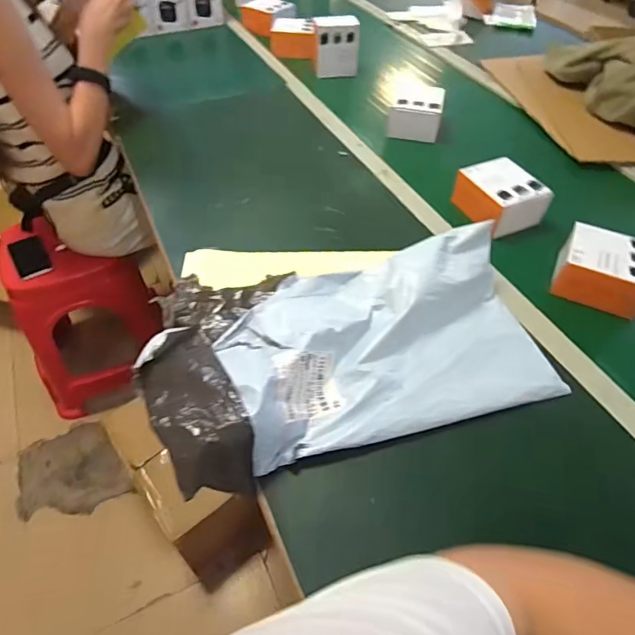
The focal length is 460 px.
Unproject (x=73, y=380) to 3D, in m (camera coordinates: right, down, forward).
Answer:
(-0.660, 0.172, 1.255)

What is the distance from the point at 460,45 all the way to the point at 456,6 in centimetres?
15.6

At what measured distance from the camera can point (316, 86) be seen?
1.19m

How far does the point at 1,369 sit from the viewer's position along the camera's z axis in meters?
1.34

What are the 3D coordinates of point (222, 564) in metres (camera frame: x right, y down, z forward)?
(-0.205, 0.535, 1.002)

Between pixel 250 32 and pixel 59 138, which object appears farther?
pixel 250 32

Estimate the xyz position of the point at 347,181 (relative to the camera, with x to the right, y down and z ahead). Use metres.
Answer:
(0.052, -0.238, 0.811)

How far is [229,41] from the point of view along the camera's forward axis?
4.183 feet

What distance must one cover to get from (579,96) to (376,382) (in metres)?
0.85

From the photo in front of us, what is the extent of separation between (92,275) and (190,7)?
738mm

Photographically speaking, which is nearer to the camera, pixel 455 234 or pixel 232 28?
pixel 455 234

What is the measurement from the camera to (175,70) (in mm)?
1273

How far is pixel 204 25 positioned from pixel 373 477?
1.23 metres

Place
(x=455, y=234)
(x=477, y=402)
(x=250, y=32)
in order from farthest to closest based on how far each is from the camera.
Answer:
(x=250, y=32), (x=455, y=234), (x=477, y=402)

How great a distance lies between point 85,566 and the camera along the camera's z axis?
1030mm

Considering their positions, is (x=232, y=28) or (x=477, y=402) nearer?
(x=477, y=402)

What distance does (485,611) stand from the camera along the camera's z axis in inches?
11.03

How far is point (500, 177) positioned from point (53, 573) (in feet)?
3.93

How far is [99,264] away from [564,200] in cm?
105.5

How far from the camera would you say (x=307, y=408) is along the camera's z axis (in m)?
0.50

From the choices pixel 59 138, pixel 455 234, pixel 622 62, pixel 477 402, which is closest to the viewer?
pixel 477 402

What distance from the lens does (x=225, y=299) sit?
2.021 feet

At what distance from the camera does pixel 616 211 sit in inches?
34.28
